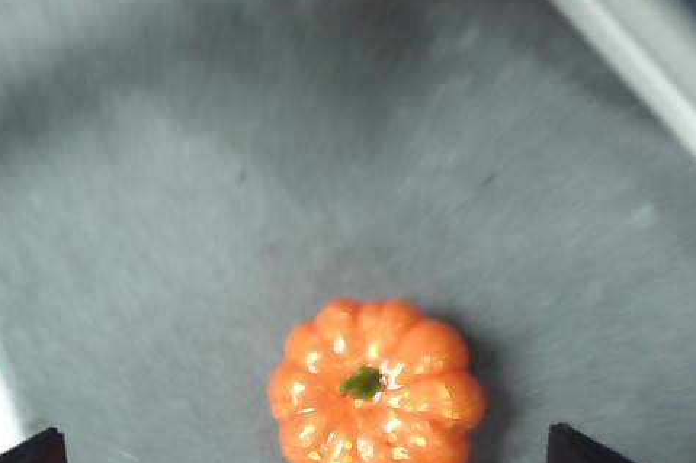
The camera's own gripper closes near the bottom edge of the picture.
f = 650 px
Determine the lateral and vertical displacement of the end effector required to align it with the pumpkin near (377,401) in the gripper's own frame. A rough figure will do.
1 in to the right and 2 in down
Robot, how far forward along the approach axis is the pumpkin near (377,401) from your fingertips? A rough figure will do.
Around 4 in
